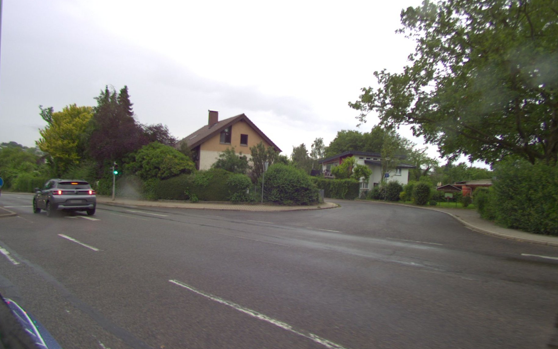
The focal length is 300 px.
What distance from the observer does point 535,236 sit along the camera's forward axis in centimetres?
943

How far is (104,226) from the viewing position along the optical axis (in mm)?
10076

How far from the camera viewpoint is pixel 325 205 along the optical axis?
1038 inches

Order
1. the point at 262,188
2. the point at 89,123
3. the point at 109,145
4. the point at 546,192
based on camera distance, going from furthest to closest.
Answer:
the point at 89,123 → the point at 109,145 → the point at 262,188 → the point at 546,192

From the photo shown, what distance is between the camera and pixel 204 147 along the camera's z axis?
109 ft

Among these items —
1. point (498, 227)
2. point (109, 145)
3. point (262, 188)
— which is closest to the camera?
point (498, 227)

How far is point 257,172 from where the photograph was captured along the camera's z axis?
24.8 m

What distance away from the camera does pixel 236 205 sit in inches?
808

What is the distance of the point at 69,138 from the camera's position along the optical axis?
36.8m

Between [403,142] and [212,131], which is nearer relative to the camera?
[212,131]

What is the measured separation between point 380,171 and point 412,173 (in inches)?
462

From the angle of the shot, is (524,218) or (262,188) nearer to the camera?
(524,218)

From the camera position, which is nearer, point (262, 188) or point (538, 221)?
point (538, 221)

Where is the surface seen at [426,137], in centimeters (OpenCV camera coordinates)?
(1289, -316, 2679)

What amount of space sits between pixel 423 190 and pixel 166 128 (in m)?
25.7

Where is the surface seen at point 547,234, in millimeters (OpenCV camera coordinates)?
(9296, 2011, 10707)

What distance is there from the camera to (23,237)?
309 inches

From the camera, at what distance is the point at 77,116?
37.5 meters

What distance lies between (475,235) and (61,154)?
140 ft

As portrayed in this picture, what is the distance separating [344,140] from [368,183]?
24.7 metres

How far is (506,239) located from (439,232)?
6.07ft

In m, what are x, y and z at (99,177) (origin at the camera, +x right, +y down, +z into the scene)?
(-19.33, 0.28, 32.41)

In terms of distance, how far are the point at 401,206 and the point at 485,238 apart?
2089 centimetres
